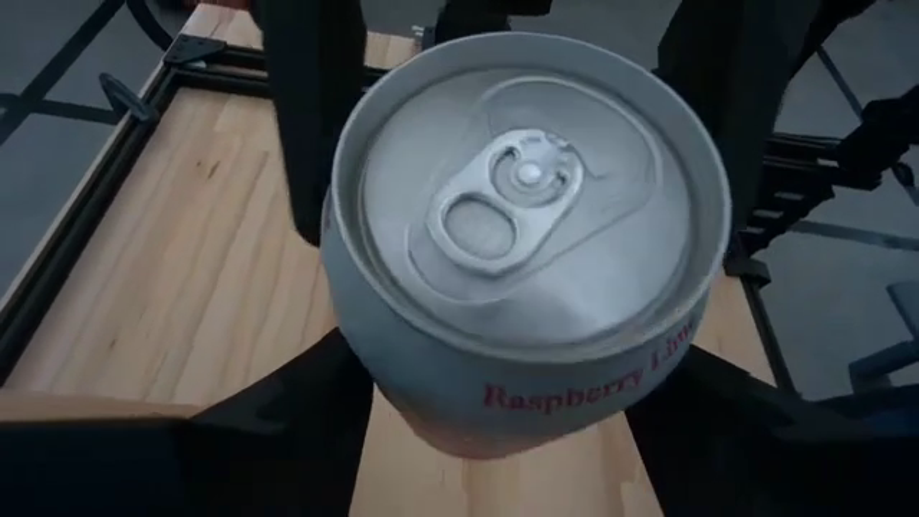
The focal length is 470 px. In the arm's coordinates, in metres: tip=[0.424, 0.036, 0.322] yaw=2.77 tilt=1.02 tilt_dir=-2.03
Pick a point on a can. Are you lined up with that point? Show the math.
Can: pixel (527, 201)
Where the gripper would land, going straight down: (505, 343)
Gap right in the image ≈ -0.010 m (measured in the arm's xy plane; from this camera angle, the point appears right of the landing spot)
Gap up in the image ≈ -0.013 m (measured in the arm's xy plane; from this camera angle, the point appears above the landing spot)
Image right, in the arm's axes = (cos(yaw), sin(yaw)) = (cos(2.77), sin(2.77)) = (-0.932, 0.363)
Image up, in the arm's axes = (-sin(yaw), cos(yaw)) = (-0.363, -0.932)
Move = gap right × image right + gap up × image up = -0.010 × (-0.932, 0.363) + (-0.013) × (-0.363, -0.932) = (0.014, 0.008) m
Target = tip + move = (0.424, 0.036) + (0.014, 0.008) = (0.438, 0.044) m
Length of the move = √(0.014² + 0.008²) = 0.016 m
Lined up (within 0.02 m)? 0.016 < 0.02, so yes
